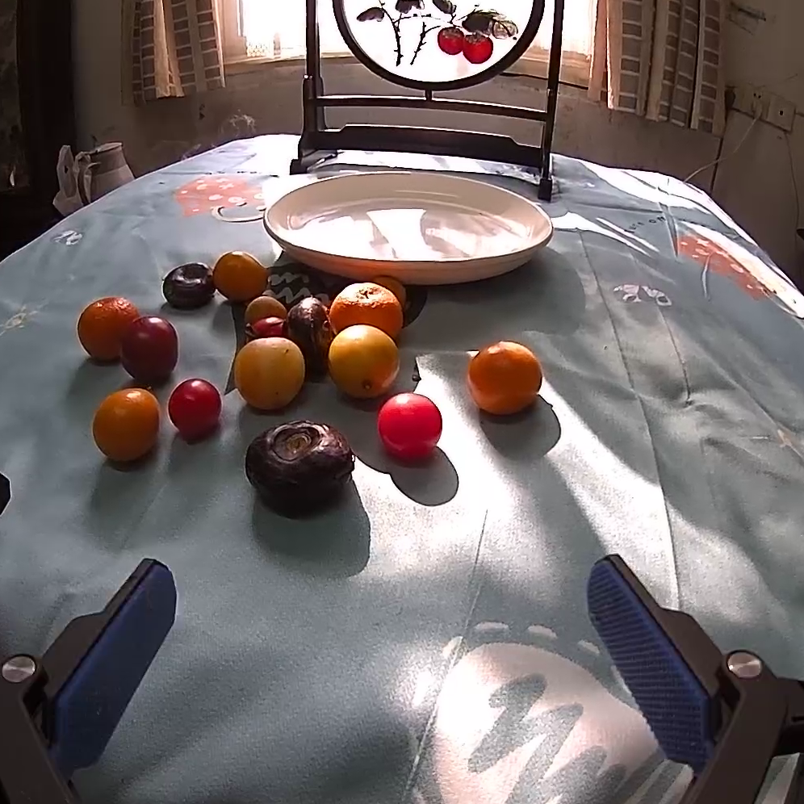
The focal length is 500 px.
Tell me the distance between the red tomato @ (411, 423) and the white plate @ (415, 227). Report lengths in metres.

The distance is about 0.295 m.

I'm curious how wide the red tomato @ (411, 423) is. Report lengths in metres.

Looks like 0.030 m.

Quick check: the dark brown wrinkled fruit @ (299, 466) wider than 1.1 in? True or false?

true

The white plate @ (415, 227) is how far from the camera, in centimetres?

Close to 45.3 cm.

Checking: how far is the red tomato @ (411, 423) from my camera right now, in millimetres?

Approximately 225 mm.

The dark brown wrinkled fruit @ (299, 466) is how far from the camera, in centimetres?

It's 20.3 cm away.

